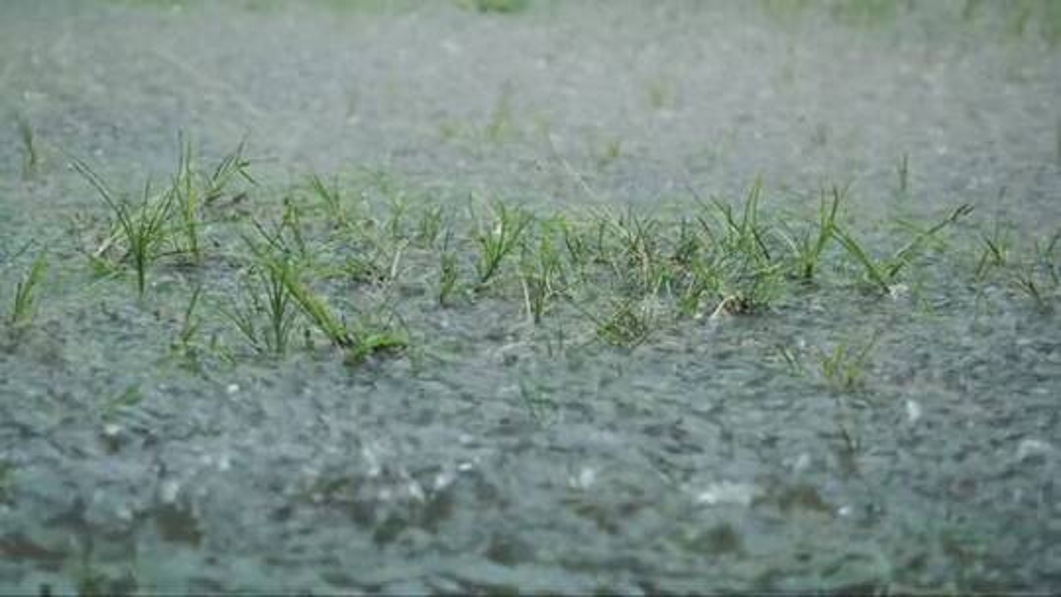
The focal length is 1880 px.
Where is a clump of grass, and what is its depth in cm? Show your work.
Location: (898, 258)
Edge pixels: (859, 264), (971, 211)
Size in the image = sqrt((971 - 859)**2 + (264 - 211)**2) = 124 px
Physical size ~ 13.8 cm
Distance from the camera = focal length * physical size / size in the image = 1880 * 13.8 / 124 = 209.2 cm
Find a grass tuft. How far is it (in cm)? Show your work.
Location: (28, 293)
Edge pixels: (16, 328), (42, 254)
Size in the image = sqrt((42 - 16)**2 + (328 - 254)**2) = 78 px
Physical size ~ 8.0 cm
Distance from the camera = focal length * physical size / size in the image = 1880 * 8.0 / 78 = 192.8 cm
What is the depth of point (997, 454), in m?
1.725
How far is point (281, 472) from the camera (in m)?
1.687
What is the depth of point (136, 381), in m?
1.808
